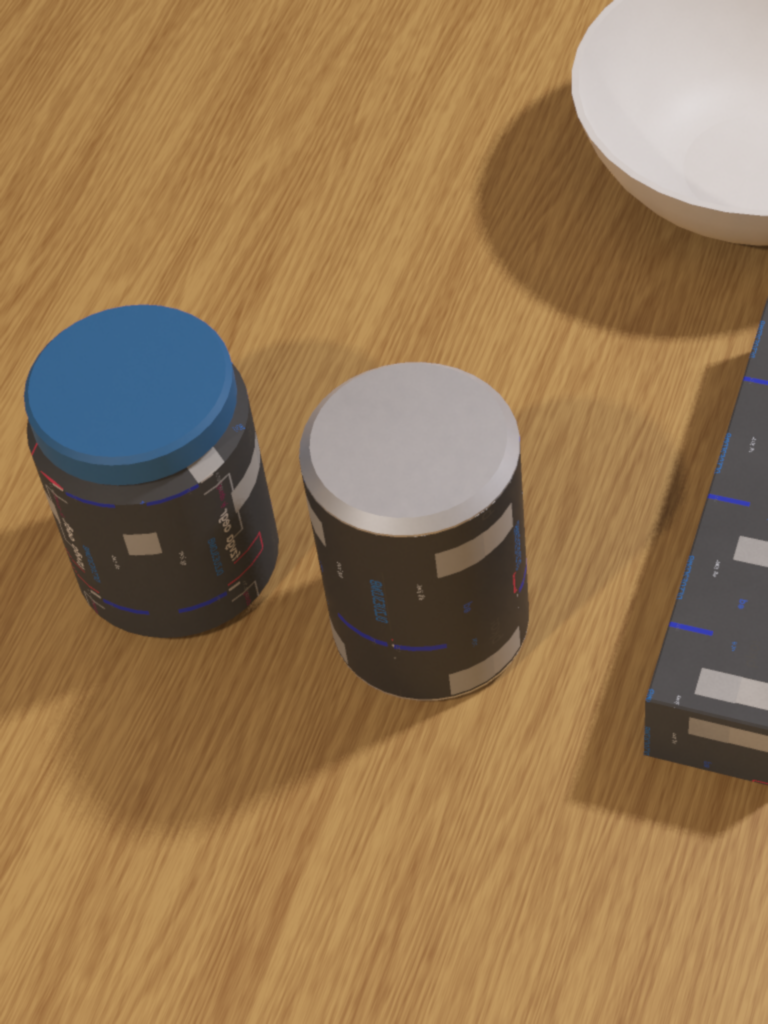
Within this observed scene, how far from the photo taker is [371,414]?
68.2cm

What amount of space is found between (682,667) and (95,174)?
1.274 feet

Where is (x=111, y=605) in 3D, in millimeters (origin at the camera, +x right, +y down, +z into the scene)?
(-101, 35, 754)

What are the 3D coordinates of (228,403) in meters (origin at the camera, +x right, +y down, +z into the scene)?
(-0.054, -0.037, 0.699)

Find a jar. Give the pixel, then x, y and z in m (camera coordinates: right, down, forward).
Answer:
(152,469), at (-0.078, -0.014, 0.687)

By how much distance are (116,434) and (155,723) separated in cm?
11.9

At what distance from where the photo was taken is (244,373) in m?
0.845

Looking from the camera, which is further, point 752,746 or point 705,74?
point 705,74

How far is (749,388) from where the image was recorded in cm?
76.7

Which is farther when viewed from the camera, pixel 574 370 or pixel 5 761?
pixel 574 370

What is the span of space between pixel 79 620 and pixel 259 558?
7.7cm

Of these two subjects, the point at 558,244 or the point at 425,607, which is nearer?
the point at 425,607

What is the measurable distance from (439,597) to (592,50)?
0.301 metres

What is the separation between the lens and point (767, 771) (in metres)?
0.701

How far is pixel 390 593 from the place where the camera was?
2.245 feet

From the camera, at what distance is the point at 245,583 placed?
756 mm

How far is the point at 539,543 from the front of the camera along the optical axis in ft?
2.559

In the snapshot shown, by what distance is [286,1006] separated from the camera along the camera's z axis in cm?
67.5
